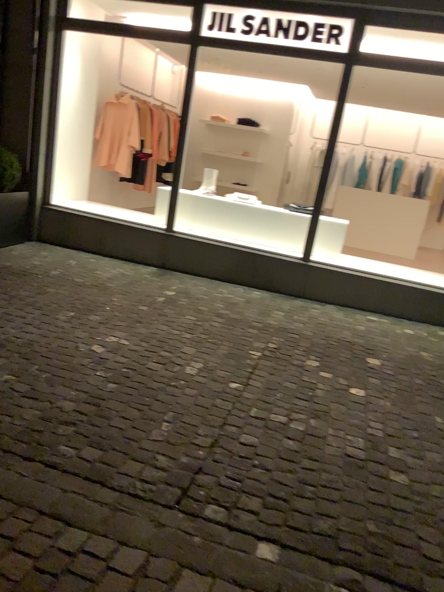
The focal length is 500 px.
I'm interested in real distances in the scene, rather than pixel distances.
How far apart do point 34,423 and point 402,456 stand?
1839mm

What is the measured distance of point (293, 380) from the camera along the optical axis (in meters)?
3.26

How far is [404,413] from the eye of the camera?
3.02m

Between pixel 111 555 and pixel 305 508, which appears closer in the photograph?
pixel 111 555

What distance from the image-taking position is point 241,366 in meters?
3.34

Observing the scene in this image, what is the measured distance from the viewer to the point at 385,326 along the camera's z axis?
4.66 metres

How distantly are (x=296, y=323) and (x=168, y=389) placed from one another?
5.82 ft

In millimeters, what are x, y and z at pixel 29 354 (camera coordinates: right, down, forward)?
(-1168, 356, 3019)

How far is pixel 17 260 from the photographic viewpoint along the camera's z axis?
4.94m

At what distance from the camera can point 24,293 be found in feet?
13.3

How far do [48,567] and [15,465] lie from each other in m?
0.58

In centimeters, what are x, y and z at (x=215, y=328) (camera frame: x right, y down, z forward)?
(-5, 26, 393)

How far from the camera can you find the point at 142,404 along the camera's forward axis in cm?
268

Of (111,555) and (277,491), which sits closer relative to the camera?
(111,555)

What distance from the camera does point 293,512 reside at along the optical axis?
80.9 inches

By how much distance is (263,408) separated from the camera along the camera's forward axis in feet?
9.32

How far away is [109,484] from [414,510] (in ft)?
4.29

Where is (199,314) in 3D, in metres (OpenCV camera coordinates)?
(-0.19, 0.16, 4.19)

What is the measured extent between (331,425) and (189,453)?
878mm

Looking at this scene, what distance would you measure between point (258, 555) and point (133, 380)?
4.47 feet
